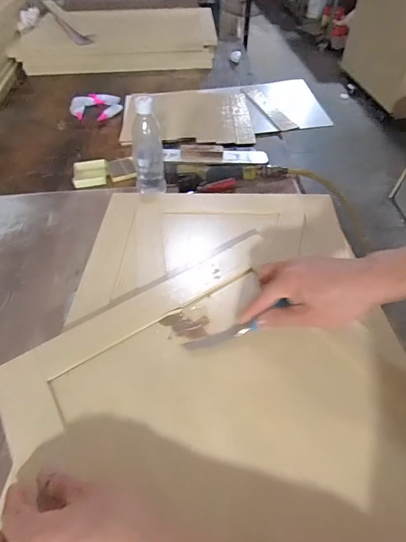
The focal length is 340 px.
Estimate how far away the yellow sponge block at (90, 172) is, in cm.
76.9
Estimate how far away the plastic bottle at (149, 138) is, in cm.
64.8
